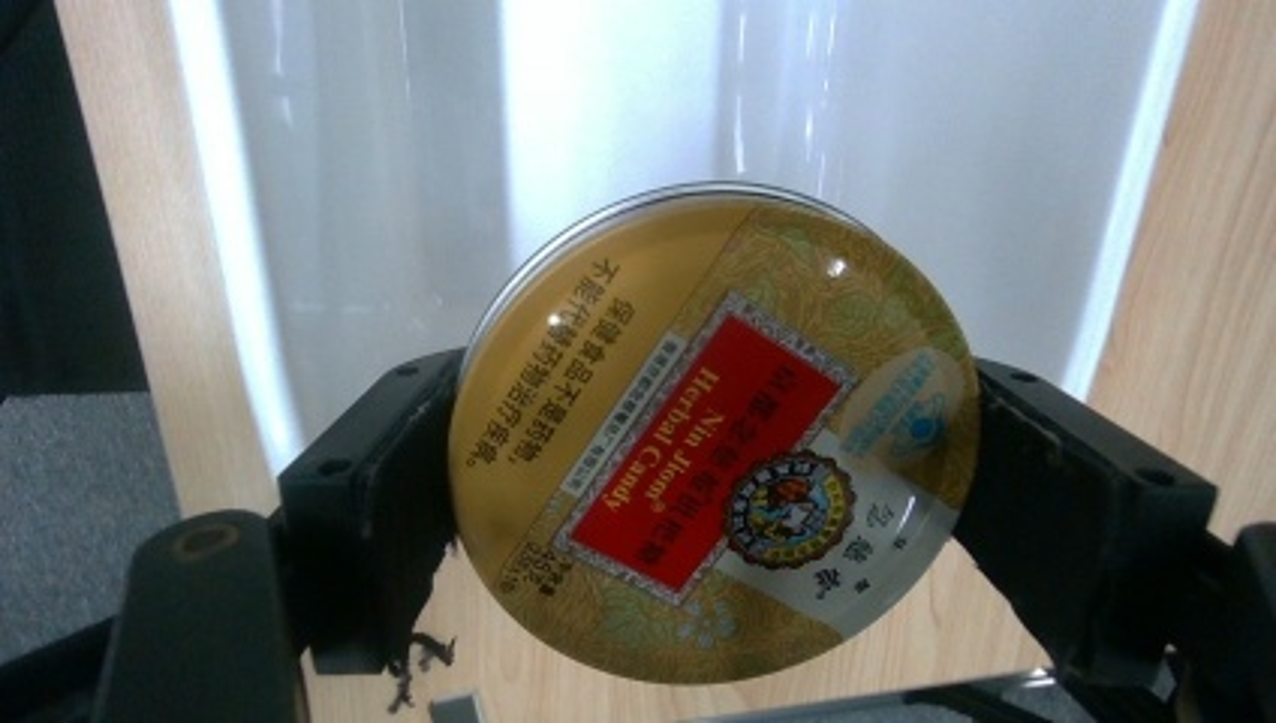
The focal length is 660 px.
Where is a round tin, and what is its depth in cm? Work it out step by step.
Location: (714, 420)
Endpoints: (452, 433), (976, 433)
Size in the image = 976 - 452 = 524 px
Actual size ≈ 6.7 cm
Depth = focal length × actual size / size in the image = 660 × 6.7 / 524 = 8.4 cm
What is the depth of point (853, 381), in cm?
8.0
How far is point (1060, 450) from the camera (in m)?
0.075
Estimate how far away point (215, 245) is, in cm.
22.5
